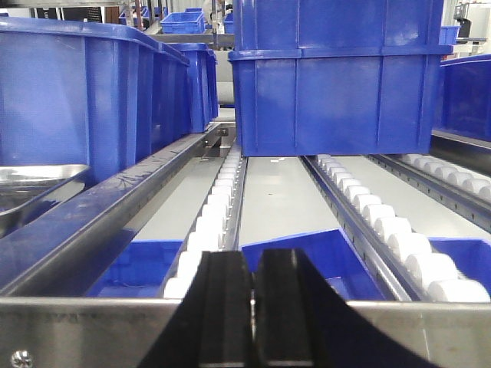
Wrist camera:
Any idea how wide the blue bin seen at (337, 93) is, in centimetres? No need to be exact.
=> About 17 cm.
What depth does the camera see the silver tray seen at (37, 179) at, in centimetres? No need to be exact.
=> About 39 cm.
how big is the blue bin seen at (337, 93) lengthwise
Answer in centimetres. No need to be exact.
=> About 33 cm.
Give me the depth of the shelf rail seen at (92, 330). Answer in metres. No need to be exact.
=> About 0.16 m.
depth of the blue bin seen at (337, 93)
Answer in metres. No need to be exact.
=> About 0.62 m.
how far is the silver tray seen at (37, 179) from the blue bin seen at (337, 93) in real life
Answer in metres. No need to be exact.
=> About 0.45 m.
